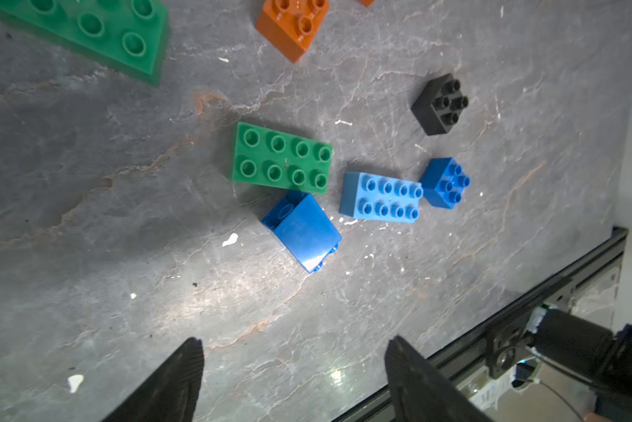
- How far forward of the tool tip is the orange-brown brick @ x=291, y=19, along the tool axis?
[A] 17 cm [B] 11 cm [C] 29 cm [D] 6 cm
- [B] 11 cm
- How far forward of the tool tip is the dark blue square lego brick @ x=446, y=180, along the tool axis?
[A] 3 cm [B] 13 cm [C] 6 cm [D] 28 cm
- [B] 13 cm
- Side of the dark blue square lego brick @ x=446, y=180 with respect to the end effector: left or right?
[A] left [B] right
- [B] right
- What two moves in the plane at right angles to the fingers would put the TCP in line with the orange-brown brick @ x=291, y=19?
[A] left 0 cm / up 12 cm [B] left 0 cm / down 12 cm
- [A] left 0 cm / up 12 cm
